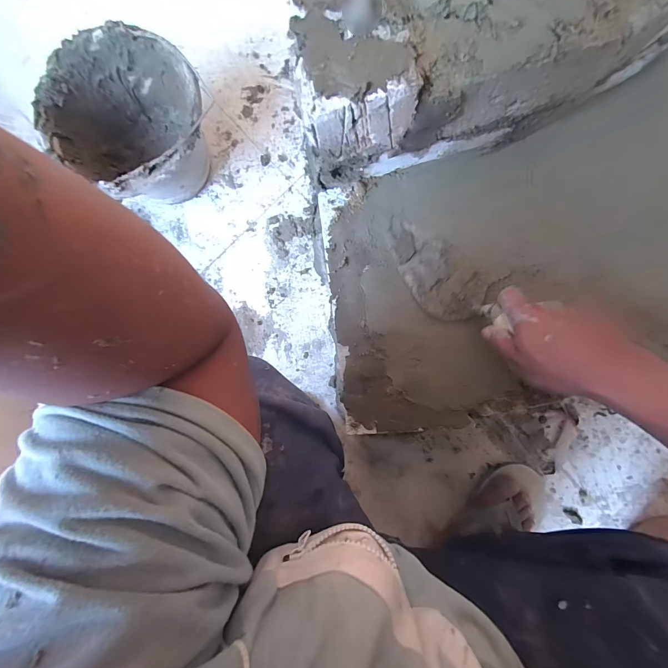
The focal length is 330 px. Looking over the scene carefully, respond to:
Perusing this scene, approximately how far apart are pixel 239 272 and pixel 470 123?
43.6cm

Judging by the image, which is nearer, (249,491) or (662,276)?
(249,491)

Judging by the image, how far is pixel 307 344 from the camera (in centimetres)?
62.2

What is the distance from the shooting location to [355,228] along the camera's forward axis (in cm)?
45.9

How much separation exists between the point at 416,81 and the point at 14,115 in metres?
0.861

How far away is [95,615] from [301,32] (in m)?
0.430

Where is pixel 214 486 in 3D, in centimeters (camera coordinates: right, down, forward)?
(-5.7, 7.2, 15.6)

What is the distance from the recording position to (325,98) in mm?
318

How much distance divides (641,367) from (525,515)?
39.5cm

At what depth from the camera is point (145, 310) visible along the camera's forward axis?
12.0 centimetres

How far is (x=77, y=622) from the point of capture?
11.0cm

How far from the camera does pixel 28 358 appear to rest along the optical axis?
0.099 meters

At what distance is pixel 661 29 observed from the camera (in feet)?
1.152

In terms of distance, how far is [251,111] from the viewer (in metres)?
0.640

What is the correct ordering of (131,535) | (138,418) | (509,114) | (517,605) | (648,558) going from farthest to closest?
(509,114) > (517,605) > (648,558) > (138,418) > (131,535)

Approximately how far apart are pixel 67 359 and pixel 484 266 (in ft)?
1.450

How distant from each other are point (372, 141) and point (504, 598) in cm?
47.8

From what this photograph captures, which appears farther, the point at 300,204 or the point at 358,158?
the point at 300,204

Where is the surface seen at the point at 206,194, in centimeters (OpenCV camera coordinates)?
(-24.7, -26.9, 64.0)

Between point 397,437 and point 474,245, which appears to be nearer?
point 474,245

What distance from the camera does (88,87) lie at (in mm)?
528

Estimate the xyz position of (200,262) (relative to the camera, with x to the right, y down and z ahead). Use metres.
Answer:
(-0.259, -0.138, 0.640)

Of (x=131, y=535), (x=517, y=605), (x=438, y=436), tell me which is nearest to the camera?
(x=131, y=535)
